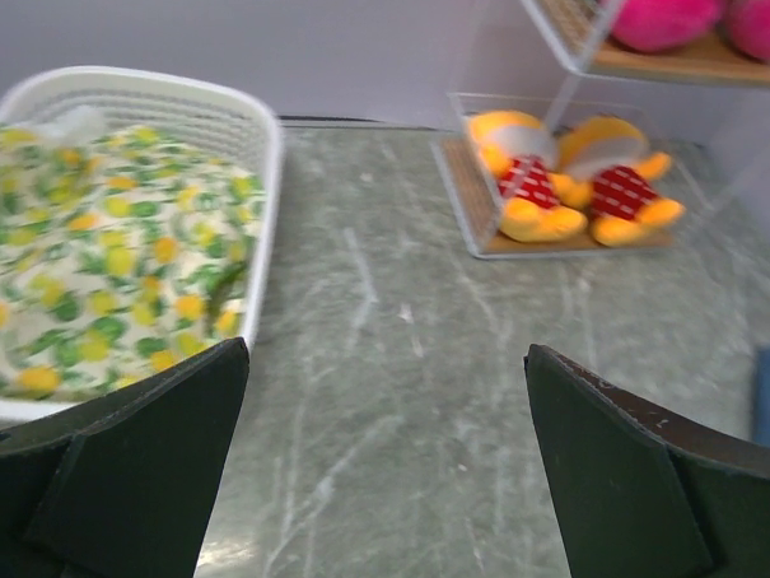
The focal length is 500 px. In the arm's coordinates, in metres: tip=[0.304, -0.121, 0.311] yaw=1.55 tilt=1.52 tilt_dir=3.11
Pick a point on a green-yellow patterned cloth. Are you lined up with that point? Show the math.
Green-yellow patterned cloth: at (115, 253)
Where the gripper would land, going straight down: (303, 541)
Offset right in the image ≈ -0.173 m
Offset up in the image ≈ 0.172 m
Image right, in the arm's axes = (cos(yaw), sin(yaw)) = (cos(1.55), sin(1.55)) = (0.021, 1.000)
Image up, in the arm's axes = (-sin(yaw), cos(yaw)) = (-1.000, 0.021)
Move = offset right × image right + offset up × image up = -0.173 × (0.021, 1.000) + 0.172 × (-1.000, 0.021) = (-0.176, -0.169) m
New position = tip + move = (0.304, -0.121) + (-0.176, -0.169) = (0.128, -0.290) m
Length of the move = √((-0.176)² + (-0.169)²) = 0.244 m
Lined up (within 0.02 m)? 0.244 ≥ 0.02, so no
